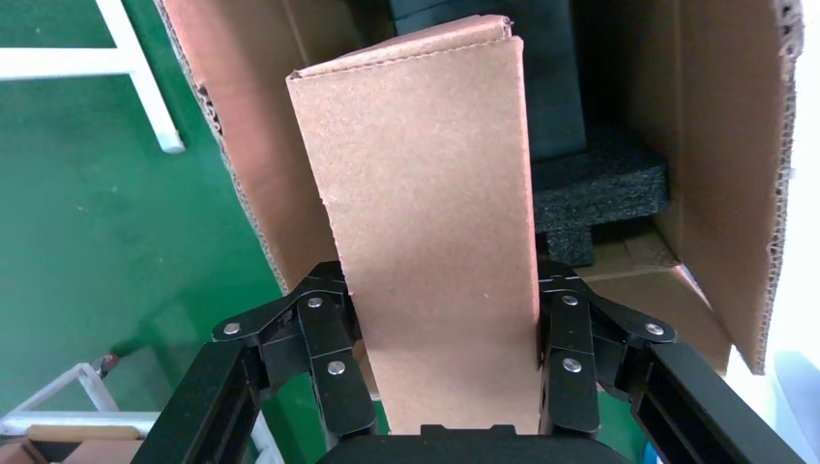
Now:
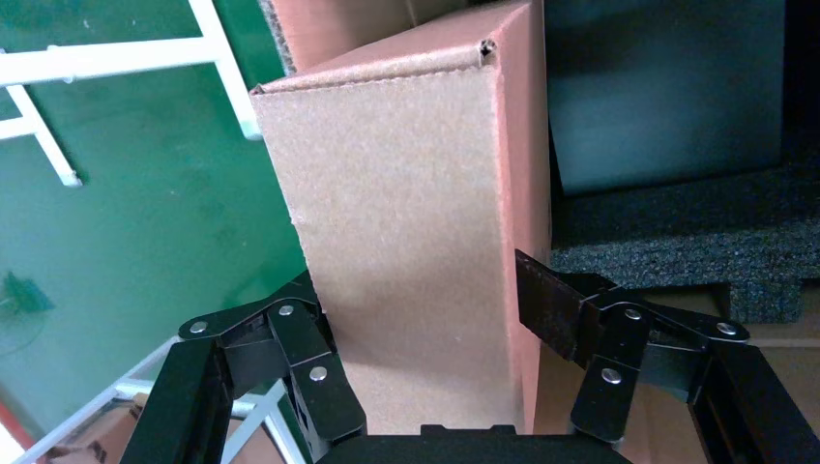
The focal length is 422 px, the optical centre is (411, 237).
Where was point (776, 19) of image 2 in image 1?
[565, 43]
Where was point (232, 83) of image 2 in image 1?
[148, 97]
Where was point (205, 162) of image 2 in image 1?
[119, 179]
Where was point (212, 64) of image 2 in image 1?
[126, 76]
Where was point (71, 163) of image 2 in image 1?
out of view
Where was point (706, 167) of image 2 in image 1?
[536, 153]
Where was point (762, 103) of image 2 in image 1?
[566, 103]
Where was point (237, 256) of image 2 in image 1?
[154, 276]
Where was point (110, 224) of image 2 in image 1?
[4, 248]
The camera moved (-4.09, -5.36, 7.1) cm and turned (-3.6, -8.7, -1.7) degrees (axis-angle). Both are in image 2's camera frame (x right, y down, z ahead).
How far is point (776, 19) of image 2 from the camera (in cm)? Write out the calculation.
Same point in image 1: (565, 43)
Lens distortion: small
With the camera's turn undone = (565, 43) rotated by (3.6, 8.7, 1.7) degrees = (656, 0)
Parallax in x = 656 - 776 = -120 px
Pixels from centre = 656 - 411 = 245 px
Depth = (focal length · move right - pixels from centre · move ahead) / parallax = (422 · (-4.09) - 245 · 7.1) / (-120) = (-1725.98 - 1739.5) / (-120) = -3465.48 / (-120) = 28.9 cm
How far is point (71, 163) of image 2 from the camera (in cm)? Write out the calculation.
Same point in image 1: out of view, so can't triangulate
Depth by eye ≈ 162.6 cm
